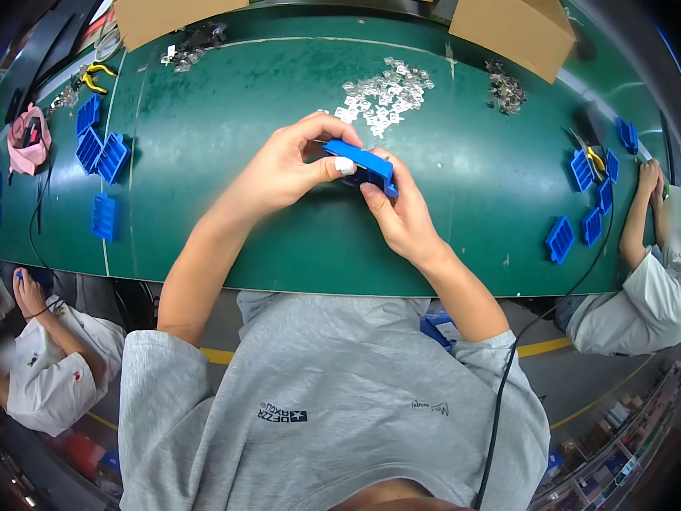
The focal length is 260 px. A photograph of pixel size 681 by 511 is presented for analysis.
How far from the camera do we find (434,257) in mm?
280

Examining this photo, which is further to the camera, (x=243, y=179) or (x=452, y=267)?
(x=452, y=267)

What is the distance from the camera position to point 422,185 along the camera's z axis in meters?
0.330

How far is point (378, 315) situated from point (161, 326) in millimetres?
366

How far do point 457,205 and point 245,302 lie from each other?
1.405ft

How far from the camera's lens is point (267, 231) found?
0.334 m

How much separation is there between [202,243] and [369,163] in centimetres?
18.5

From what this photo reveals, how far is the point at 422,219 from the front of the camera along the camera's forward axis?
25.7 cm

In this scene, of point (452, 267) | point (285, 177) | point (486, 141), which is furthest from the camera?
point (486, 141)

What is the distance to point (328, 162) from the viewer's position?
0.229 meters

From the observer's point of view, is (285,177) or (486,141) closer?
(285,177)

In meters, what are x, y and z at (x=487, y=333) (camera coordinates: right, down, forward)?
(0.218, 0.113, 0.330)

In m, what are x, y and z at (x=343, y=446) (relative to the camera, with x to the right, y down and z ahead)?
(0.004, 0.167, 0.185)

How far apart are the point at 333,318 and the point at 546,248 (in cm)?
39.7

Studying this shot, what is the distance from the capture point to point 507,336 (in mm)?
322

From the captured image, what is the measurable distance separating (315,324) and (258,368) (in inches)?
5.29

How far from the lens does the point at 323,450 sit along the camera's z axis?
0.580 ft

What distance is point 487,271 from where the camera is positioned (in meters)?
0.364

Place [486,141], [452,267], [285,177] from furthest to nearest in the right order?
1. [486,141]
2. [452,267]
3. [285,177]

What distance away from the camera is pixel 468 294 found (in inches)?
11.95

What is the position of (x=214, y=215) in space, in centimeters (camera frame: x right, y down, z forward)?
(-12.4, -4.1, 23.6)

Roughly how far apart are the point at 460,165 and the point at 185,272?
0.384m
